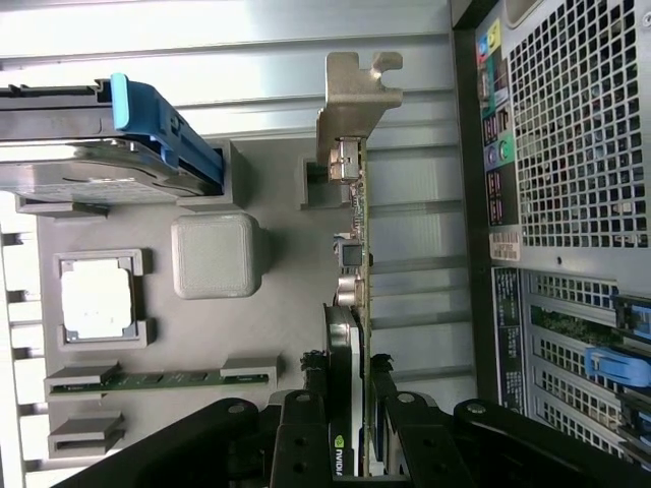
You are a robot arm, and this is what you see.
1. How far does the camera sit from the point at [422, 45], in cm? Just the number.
28.0
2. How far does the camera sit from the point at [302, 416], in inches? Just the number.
3.8
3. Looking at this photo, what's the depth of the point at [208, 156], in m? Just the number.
0.208
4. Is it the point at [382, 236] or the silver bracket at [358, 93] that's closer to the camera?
silver bracket at [358, 93]
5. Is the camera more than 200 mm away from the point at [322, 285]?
Yes
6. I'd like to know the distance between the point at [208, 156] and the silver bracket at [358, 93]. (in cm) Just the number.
11.4
